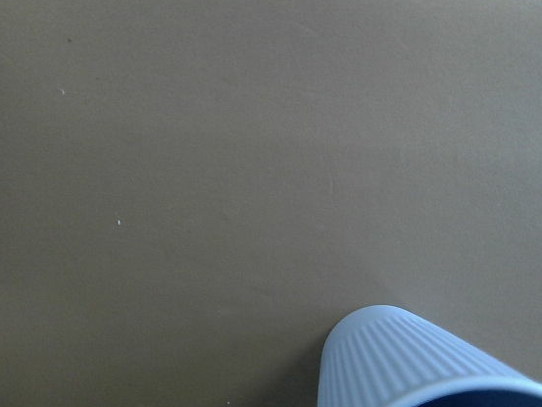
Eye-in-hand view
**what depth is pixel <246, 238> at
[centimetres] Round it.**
The camera is 21 centimetres from pixel <246, 238>.

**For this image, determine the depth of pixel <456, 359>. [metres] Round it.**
It's roughly 0.18 metres from the lens.

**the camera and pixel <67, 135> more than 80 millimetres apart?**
yes

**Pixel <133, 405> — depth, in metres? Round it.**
Somewhere near 0.22 metres.

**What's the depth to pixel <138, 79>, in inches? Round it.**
Pixel <138, 79> sits about 8 inches away.

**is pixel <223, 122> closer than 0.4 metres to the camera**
yes

